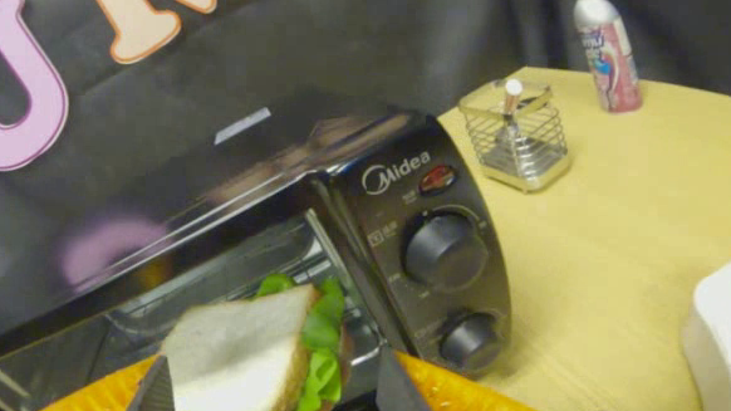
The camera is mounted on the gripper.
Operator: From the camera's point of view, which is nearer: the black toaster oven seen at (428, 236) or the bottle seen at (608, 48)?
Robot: Closer: the black toaster oven
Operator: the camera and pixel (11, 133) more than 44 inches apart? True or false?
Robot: false
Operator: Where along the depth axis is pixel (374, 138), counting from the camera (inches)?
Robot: Pixel (374, 138) sits about 5.6 inches away.
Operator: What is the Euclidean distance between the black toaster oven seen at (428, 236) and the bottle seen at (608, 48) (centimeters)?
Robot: About 43.6 centimeters.
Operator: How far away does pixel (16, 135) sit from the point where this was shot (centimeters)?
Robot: About 46.9 centimeters from the camera.
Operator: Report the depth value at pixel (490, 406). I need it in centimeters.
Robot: Estimated at 10.4 centimeters.
